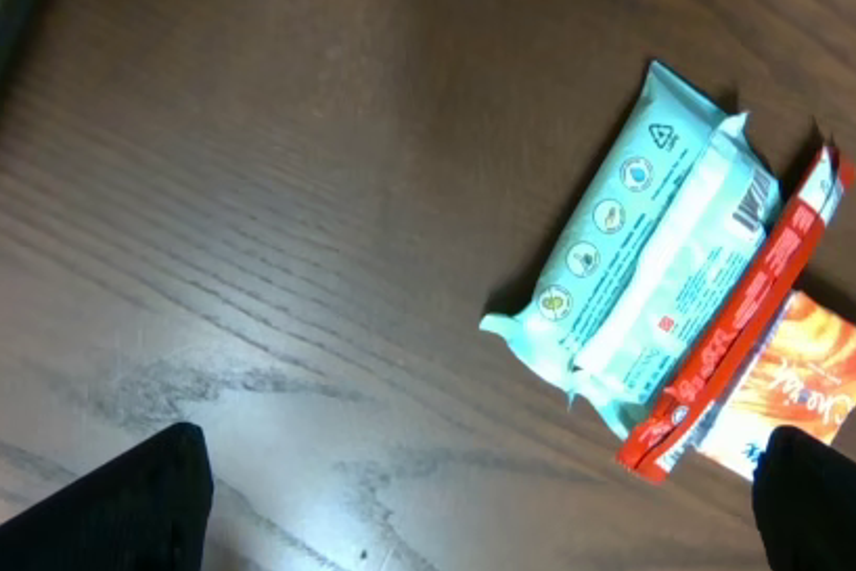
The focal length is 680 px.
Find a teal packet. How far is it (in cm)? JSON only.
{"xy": [662, 239], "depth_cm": 25.3}
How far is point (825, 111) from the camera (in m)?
0.282
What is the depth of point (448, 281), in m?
0.270
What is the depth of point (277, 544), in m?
0.272
